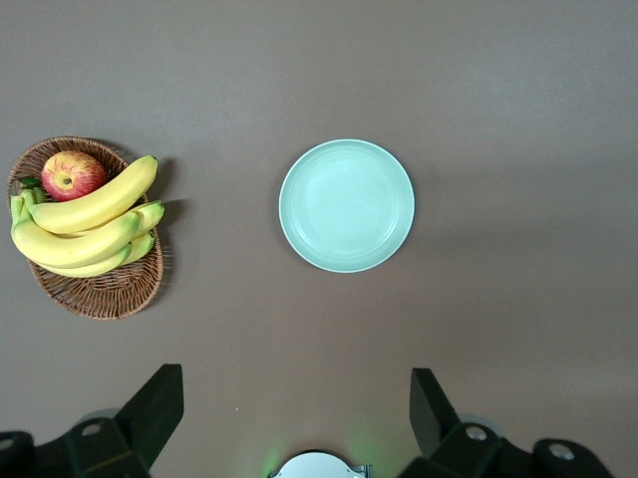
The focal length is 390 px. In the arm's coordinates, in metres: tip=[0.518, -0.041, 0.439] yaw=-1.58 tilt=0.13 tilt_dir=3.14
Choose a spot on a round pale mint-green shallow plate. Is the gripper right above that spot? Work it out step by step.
Round pale mint-green shallow plate: pixel (346, 196)
Where the gripper would land: (314, 221)
Offset right in the image ≈ 0.049 m
Offset up in the image ≈ 0.037 m
Image right, in the arm's axes = (cos(yaw), sin(yaw)) = (cos(-1.58), sin(-1.58)) = (-0.009, -1.000)
Image up, in the arm's axes = (-sin(yaw), cos(yaw)) = (1.000, -0.009)
Move = offset right × image right + offset up × image up = 0.049 × (-0.009, -1.000) + 0.037 × (1.000, -0.009) = (0.037, -0.049) m
New position = tip + move = (0.518, -0.041) + (0.037, -0.049) = (0.555, -0.090) m
Length of the move = √(0.037² + (-0.049)²) = 0.061 m
Lined up (within 0.02 m)? 0.061 ≥ 0.02, so no
